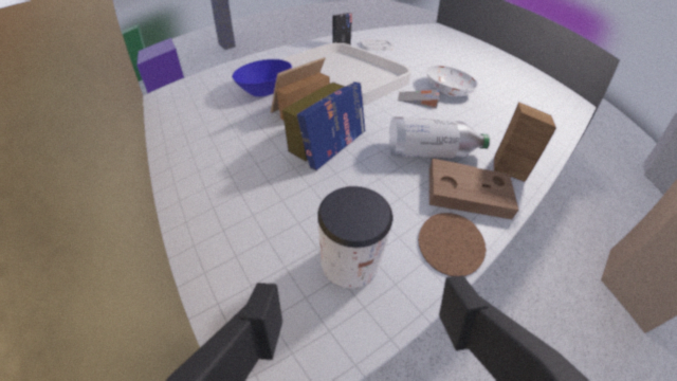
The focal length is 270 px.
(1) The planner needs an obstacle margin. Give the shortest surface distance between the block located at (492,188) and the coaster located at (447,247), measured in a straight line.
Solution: Around 0.4 in
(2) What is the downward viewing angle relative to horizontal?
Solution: Around 49°
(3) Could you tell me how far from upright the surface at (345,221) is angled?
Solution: Around 90°
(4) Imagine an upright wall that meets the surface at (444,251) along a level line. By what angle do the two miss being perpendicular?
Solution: Around 0°
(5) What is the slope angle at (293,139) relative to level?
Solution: Around 90°
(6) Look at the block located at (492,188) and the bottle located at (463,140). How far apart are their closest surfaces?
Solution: Around 0.4 in
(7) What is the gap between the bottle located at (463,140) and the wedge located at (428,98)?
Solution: Around 5.0 in
